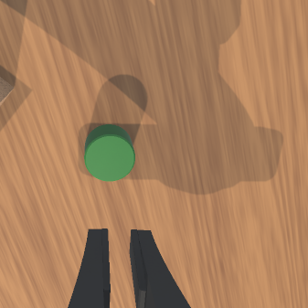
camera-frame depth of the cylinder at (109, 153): 228 mm
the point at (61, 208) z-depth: 262 mm
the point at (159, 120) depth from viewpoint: 248 mm
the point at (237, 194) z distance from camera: 279 mm
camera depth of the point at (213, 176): 271 mm
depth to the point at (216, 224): 286 mm
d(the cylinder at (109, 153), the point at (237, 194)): 105 mm
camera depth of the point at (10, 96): 226 mm
